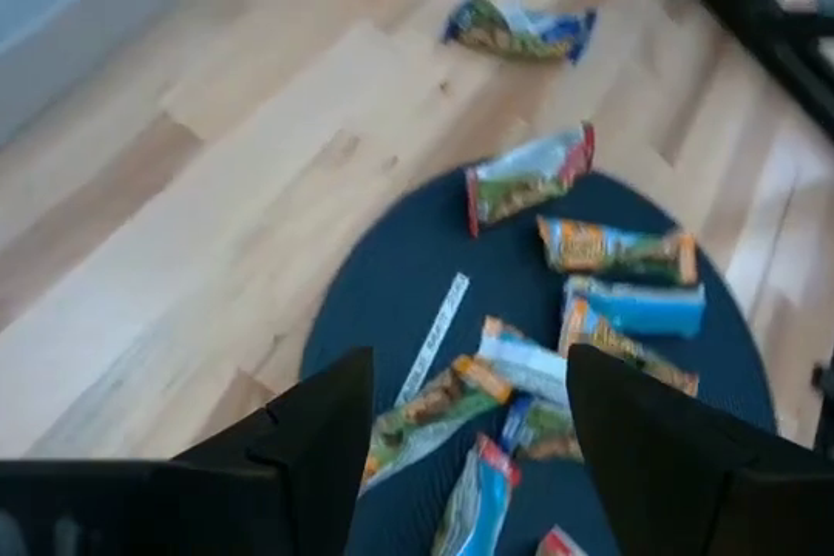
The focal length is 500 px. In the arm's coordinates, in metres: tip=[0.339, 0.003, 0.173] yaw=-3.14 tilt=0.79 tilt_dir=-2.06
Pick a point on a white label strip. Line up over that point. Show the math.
White label strip: pixel (459, 286)
Spot straight below the gripper: (305, 418)
Offset right in the image ≈ 0.089 m
Offset up in the image ≈ 0.083 m
Image right, in the arm's axes = (cos(yaw), sin(yaw)) = (cos(-3.14), sin(-3.14)) = (-1.000, -0.002)
Image up, in the arm's axes = (-sin(yaw), cos(yaw)) = (0.002, -1.000)
Move = offset right × image right + offset up × image up = 0.089 × (-1.000, -0.002) + 0.083 × (0.002, -1.000) = (-0.089, -0.083) m
Goal = tip + move = (0.339, 0.003) + (-0.089, -0.083) = (0.250, -0.080) m
Length of the move = √((-0.089)² + (-0.083)²) = 0.122 m
Lined up to begin with (within 0.02 m)? 0.122 ≥ 0.02, so no
